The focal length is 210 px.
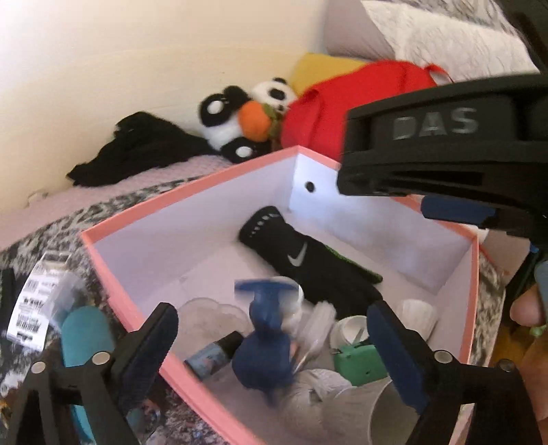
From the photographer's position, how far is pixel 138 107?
1.656 ft

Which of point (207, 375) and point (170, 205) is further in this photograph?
point (170, 205)

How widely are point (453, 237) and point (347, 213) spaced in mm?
174

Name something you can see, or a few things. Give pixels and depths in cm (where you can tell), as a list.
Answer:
- blue figurine (264, 356): 17.8 cm
- small bottle (214, 356): 20.3 cm
- black glove (308, 264): 32.6 cm
- barcoded packet (38, 301)
- white cup (349, 330): 25.7 cm
- pink box (192, 192): 25.0 cm

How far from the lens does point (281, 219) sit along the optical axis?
38.6cm

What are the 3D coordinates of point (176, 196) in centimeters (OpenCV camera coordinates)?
(-9.6, -3.5, 23.7)

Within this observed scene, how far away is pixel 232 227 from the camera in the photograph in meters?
0.34

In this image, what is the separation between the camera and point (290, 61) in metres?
0.67

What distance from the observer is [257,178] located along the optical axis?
0.32 m

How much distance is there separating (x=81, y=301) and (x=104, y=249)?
10.2 cm

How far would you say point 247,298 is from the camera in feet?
0.94

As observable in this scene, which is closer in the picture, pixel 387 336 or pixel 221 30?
pixel 387 336

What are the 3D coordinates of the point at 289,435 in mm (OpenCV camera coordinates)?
(18, 189, 165)

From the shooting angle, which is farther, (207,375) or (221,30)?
(221,30)

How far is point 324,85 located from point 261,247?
15.55 inches

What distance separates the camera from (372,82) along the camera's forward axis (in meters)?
0.44

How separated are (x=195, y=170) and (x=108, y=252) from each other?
14.70 inches

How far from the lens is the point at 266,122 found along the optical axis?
54.5 cm
